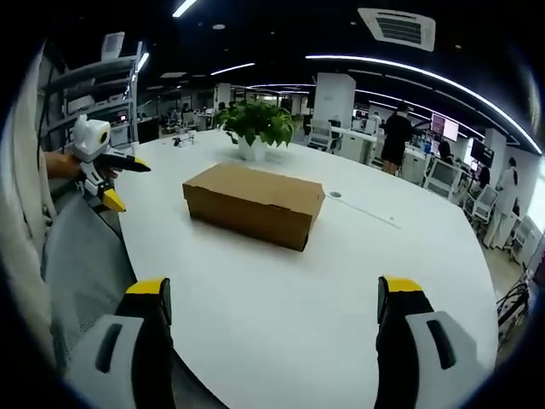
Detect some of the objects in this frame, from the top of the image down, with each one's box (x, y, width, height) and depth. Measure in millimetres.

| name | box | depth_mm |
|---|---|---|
| green potted plant | [216, 101, 79, 59] | 728 |
| white office chair | [183, 112, 15, 16] | 5403 |
| white desk | [196, 113, 18, 18] | 5427 |
| white office chair | [307, 119, 28, 34] | 3289 |
| white desk | [331, 126, 46, 38] | 2839 |
| white desk | [116, 130, 381, 279] | 211 |
| white office chair | [369, 133, 17, 37] | 2716 |
| brown cardboard box | [182, 164, 142, 87] | 322 |

